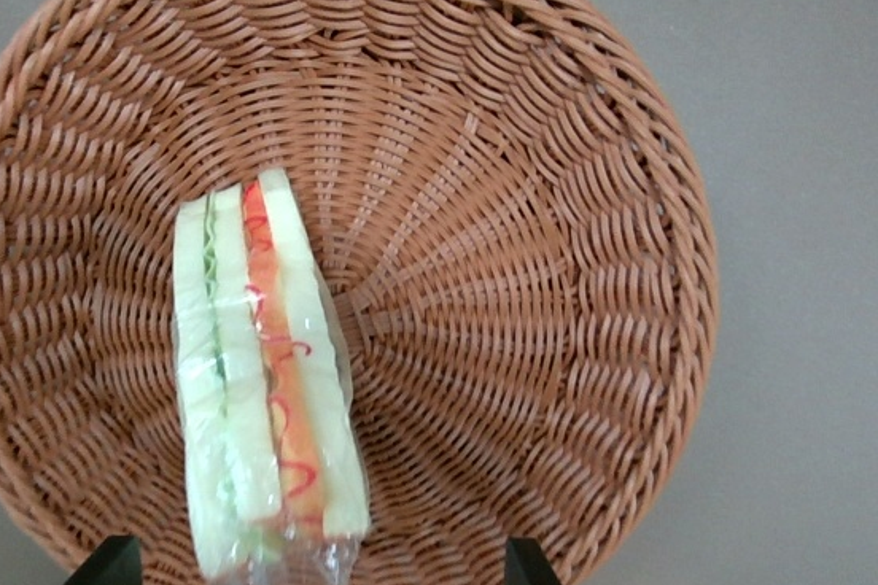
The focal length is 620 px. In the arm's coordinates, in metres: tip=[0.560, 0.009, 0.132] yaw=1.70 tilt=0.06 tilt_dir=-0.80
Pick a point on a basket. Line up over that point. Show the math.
Basket: pixel (481, 147)
Going straight down, the gripper lands at: (331, 528)
Gap right in the image ≈ 0.053 m
Gap up in the image ≈ 0.115 m
Image right, in the arm's axes = (cos(yaw), sin(yaw)) = (cos(1.70), sin(1.70)) = (-0.129, 0.992)
Image up, in the arm's axes = (-sin(yaw), cos(yaw)) = (-0.992, -0.129)
Move = gap right × image right + gap up × image up = 0.053 × (-0.129, 0.992) + 0.115 × (-0.992, -0.129) = (-0.121, 0.038) m
New position = tip + move = (0.560, 0.009) + (-0.121, 0.038) = (0.439, 0.047) m
Distance to move = √((-0.121)² + 0.038²) = 0.127 m
Lined up before the move (within 0.02 m)? 0.127 ≥ 0.02, so no
